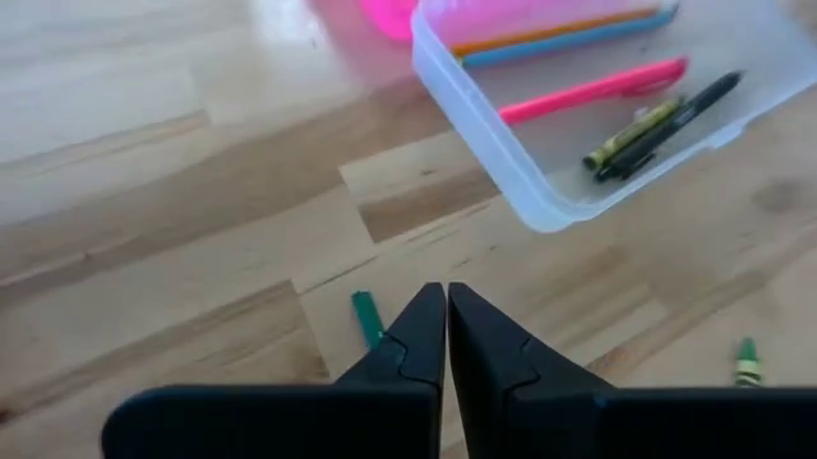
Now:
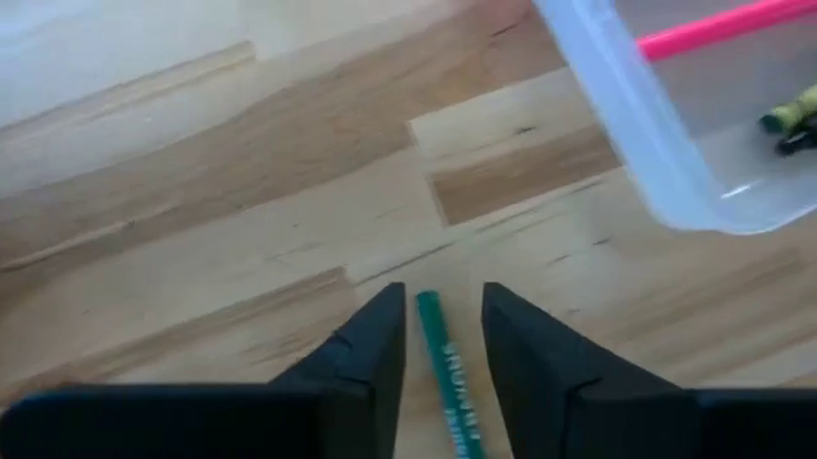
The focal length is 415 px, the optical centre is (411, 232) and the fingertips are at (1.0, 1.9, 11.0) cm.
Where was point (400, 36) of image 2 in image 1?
[328, 109]
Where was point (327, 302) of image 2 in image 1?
[277, 311]
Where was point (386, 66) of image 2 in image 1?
[318, 130]
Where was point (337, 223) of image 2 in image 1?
[284, 245]
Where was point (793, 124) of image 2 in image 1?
[602, 162]
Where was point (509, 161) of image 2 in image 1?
[419, 193]
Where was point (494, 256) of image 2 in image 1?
[415, 263]
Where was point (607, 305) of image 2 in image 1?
[503, 294]
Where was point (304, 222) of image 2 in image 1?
[256, 246]
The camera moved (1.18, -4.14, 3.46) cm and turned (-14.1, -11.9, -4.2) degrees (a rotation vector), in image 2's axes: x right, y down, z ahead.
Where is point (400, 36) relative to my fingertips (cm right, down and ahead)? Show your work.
Match in image 1: (328, 109)
Lens distortion: small
With the camera's turn undone = (328, 109) rotated by (14.1, 11.9, 4.2) degrees = (425, -13)
Disparity in y = -13 - 36 = -49 px
Pixels from centre = -13 - 232 = -245 px
Depth = (focal length * move down - pixels from centre * move ahead) / disparity = (415 * (-4.14) - (-245) * 3.46) / (-49) = (-1718.1 - (-847.7)) / (-49) = -870.4 / (-49) = 17.8 cm
Right of the camera = (x - centre x) * depth / focal length = (400 - 411) * 17.8 / 415 = -0.5 cm
Down from the camera = (y - centre y) * depth / focal length = (36 - 232) * 17.8 / 415 = -8.4 cm
Offset = (right, down, depth) - fingertips = (-0.5, -8.4, 17.8) - (1.0, 1.9, 11.0) = (-1.5, -10.3, 6.8) cm
Is that point where the fingertips would close? no
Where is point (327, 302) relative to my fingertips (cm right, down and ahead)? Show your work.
Match in image 1: (277, 311)
Lens distortion: small
With the camera's turn undone = (277, 311) rotated by (14.1, 11.9, 4.2) degrees = (367, 200)
Disparity in y = 200 - 302 = -102 px
Pixels from centre = 200 - 232 = -32 px
Depth = (focal length * move down - pixels from centre * move ahead) / disparity = (415 * (-4.14) - (-32) * 3.46) / (-102) = (-1718.1 - (-110.72)) / (-102) = -1607.38 / (-102) = 15.8 cm
Right of the camera = (x - centre x) * depth / focal length = (327 - 411) * 15.8 / 415 = -3.2 cm
Down from the camera = (y - centre y) * depth / focal length = (302 - 232) * 15.8 / 415 = 2.7 cm
Offset = (right, down, depth) - fingertips = (-3.2, 2.7, 15.8) - (1.0, 1.9, 11.0) = (-4.2, 0.8, 4.8) cm
Is that point where the fingertips would close? no
